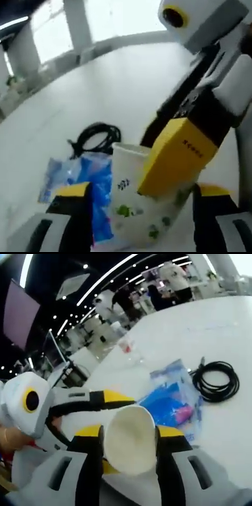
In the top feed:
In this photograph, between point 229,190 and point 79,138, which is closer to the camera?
point 229,190

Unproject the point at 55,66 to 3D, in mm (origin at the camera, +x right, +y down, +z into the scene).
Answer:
(-1260, -1021, 2071)

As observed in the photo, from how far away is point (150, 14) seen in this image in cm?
171.1

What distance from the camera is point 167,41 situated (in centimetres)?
190.3

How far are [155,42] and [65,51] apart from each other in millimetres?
2230

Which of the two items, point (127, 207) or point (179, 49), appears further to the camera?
point (179, 49)

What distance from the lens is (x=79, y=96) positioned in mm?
563

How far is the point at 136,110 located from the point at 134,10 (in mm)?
2364

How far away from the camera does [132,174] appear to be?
0.283 feet

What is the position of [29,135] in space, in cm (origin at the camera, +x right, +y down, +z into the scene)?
(-35.1, 3.5, 41.5)

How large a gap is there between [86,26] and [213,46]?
3047 millimetres

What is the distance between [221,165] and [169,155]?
0.186 m

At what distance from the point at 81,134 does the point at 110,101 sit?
0.172m

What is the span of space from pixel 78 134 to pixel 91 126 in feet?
0.164

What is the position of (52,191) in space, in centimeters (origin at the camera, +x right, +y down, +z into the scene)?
(-13.7, 11.6, 20.8)

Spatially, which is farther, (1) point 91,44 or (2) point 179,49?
(1) point 91,44

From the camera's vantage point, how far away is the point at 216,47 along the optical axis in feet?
0.299

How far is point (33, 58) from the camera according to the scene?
11.458 feet

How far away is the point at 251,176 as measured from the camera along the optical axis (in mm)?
134

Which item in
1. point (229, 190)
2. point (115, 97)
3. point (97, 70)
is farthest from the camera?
point (97, 70)

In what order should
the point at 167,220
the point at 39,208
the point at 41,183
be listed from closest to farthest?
1. the point at 167,220
2. the point at 39,208
3. the point at 41,183

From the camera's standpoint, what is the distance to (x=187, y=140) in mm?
62

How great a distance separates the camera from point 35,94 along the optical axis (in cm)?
89.3
